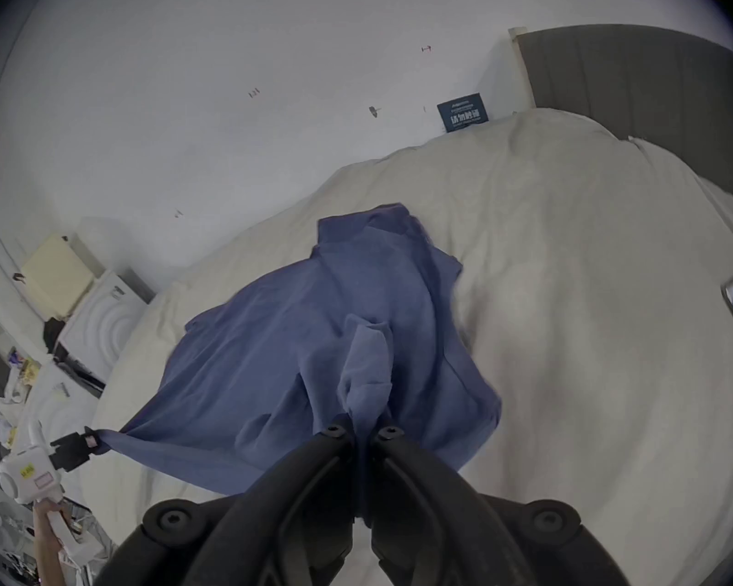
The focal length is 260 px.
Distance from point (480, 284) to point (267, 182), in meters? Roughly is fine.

Around 0.96 m.

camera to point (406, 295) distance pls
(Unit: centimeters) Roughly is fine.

Around 28 cm.

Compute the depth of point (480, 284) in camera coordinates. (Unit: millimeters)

Around 285 mm.

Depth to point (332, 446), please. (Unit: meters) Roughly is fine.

Around 0.08 m.

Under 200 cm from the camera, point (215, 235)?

Yes.

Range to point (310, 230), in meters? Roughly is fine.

Around 0.63 m.

